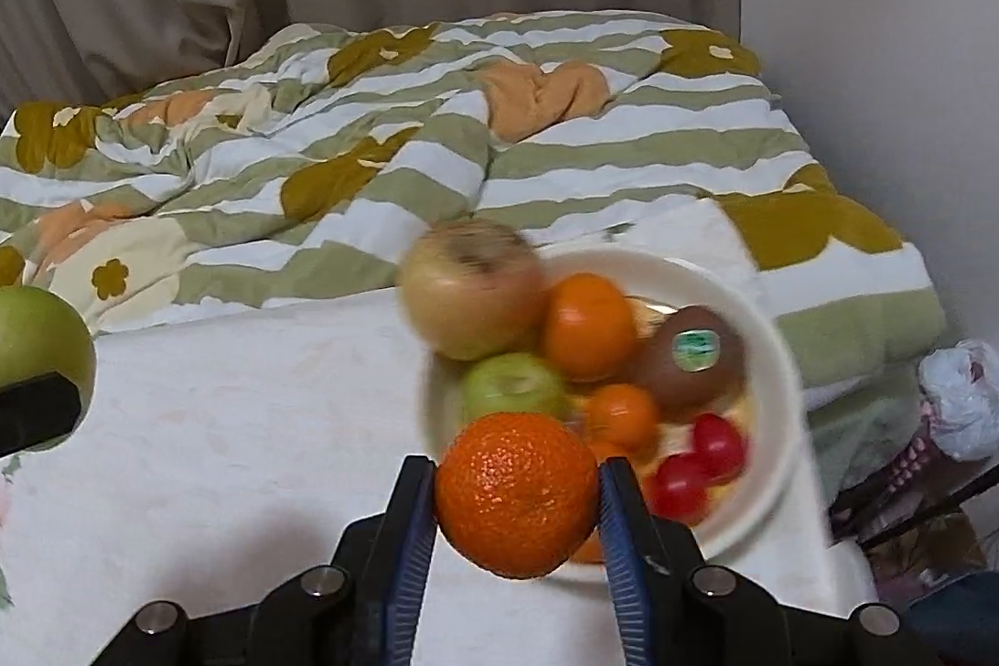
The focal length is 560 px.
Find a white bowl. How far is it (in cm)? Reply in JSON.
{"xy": [773, 442], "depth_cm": 25.6}
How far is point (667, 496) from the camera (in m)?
0.24
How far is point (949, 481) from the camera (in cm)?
62.2
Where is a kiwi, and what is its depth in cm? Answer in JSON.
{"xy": [695, 355], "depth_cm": 26.7}
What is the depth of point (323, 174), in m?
0.74
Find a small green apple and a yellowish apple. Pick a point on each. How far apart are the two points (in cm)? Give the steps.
Small green apple: pixel (512, 387), depth ≈ 26.0 cm
Yellowish apple: pixel (476, 295), depth ≈ 25.2 cm
Gap across the image ≈ 4.5 cm
Depth gap = 26.0 − 25.2 = 0.8 cm
Total distance = √(gap across the image² + depth gap²) = √(4.5² + 0.8²) = 4.6 cm
